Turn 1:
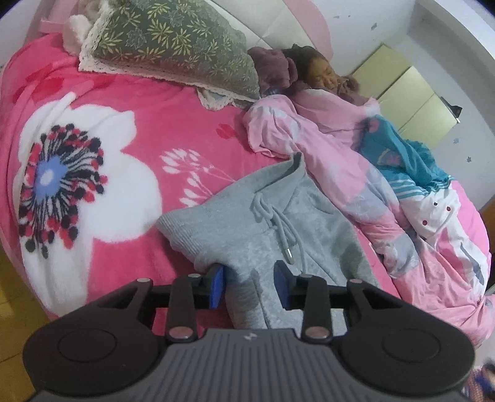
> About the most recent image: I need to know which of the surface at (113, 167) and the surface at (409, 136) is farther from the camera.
The surface at (409, 136).
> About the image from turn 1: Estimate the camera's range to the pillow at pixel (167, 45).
29.4 centimetres.
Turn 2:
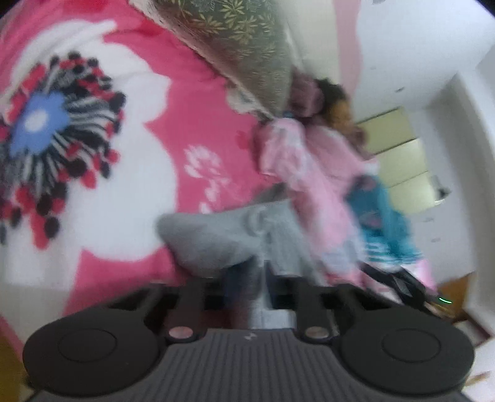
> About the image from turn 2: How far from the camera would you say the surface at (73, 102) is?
9.9 centimetres.
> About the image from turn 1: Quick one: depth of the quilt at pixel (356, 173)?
62.4 centimetres.
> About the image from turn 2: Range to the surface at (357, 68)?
97.4 centimetres.
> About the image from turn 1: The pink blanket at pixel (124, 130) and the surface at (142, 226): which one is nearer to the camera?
The surface at (142, 226).
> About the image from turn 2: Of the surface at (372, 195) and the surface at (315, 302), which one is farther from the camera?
The surface at (372, 195).
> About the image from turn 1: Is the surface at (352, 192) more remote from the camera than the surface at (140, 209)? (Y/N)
Y.
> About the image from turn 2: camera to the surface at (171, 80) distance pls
20.6 centimetres.
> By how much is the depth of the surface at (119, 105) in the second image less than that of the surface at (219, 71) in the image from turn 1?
30.0 centimetres.
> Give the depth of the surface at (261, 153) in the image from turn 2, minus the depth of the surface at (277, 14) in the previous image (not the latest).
-24.5 centimetres.
